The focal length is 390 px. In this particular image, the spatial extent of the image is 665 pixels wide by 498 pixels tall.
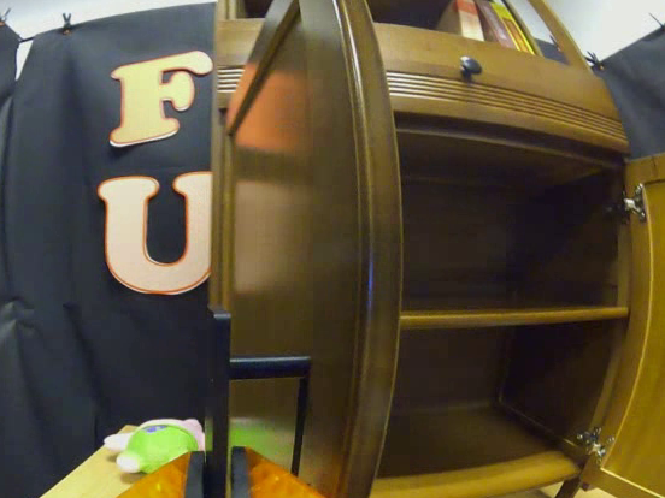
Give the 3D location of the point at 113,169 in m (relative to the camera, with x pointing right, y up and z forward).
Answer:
(-0.526, 0.240, 0.828)

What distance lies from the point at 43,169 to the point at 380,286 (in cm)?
105.8

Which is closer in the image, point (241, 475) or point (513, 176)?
point (241, 475)

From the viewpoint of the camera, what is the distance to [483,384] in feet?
2.568

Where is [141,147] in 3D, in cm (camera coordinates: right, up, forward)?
(-44.7, 29.5, 82.9)

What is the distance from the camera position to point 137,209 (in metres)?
0.816

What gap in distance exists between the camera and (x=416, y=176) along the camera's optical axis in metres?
0.667

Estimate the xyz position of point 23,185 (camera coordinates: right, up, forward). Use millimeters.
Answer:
(-780, 213, 754)

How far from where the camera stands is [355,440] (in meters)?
0.109

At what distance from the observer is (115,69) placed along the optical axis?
857 mm

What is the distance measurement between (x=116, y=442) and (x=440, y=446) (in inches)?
23.69

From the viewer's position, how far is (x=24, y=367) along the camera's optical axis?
0.691 meters

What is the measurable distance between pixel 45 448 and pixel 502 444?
1075 mm

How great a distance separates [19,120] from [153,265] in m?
0.643

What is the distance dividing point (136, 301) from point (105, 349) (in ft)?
0.622

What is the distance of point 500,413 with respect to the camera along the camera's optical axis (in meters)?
0.729

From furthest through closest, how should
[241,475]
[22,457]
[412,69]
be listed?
[22,457], [412,69], [241,475]

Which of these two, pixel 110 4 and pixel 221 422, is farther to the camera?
pixel 110 4

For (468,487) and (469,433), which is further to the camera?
(469,433)

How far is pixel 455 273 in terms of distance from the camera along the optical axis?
75.6 cm

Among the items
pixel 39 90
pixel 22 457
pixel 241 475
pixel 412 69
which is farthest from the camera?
pixel 39 90

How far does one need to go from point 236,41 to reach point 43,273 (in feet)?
2.703

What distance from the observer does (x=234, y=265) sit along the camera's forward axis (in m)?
0.349
